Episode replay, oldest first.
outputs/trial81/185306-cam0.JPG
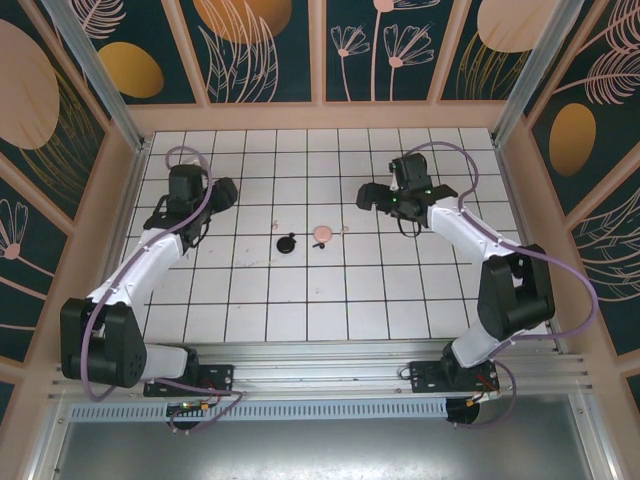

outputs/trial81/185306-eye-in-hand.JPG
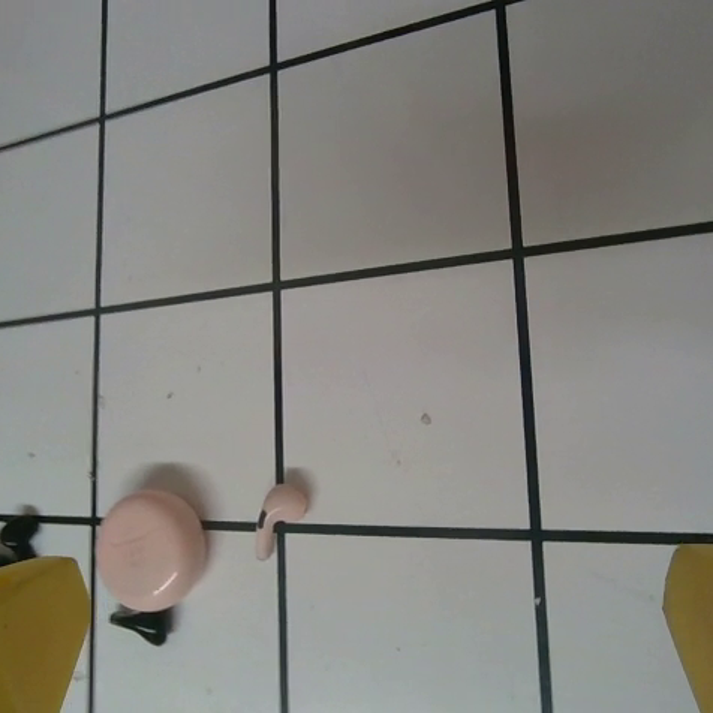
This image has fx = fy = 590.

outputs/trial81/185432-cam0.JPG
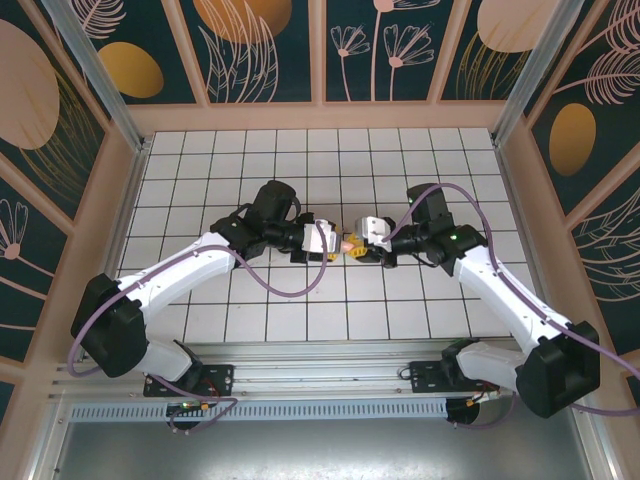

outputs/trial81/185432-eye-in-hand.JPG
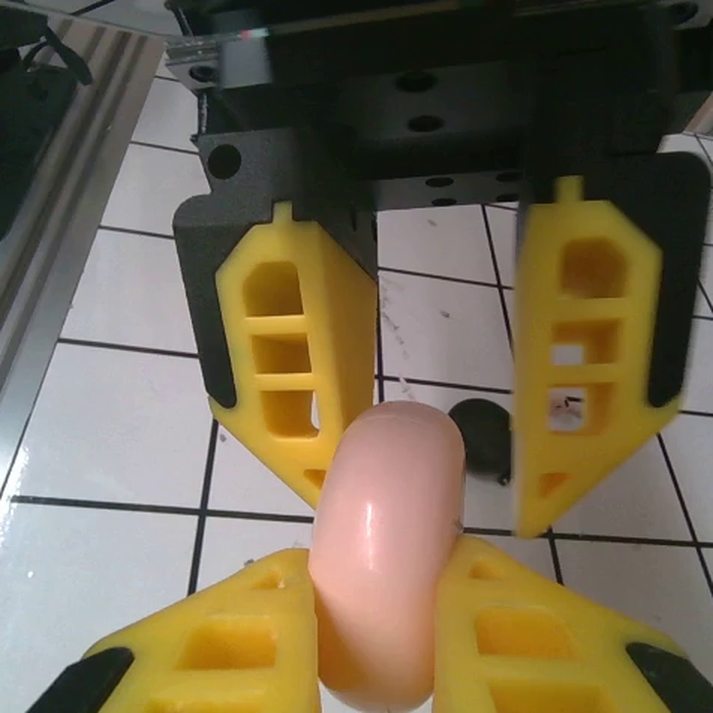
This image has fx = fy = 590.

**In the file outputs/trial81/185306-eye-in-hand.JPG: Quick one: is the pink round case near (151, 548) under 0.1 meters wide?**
yes

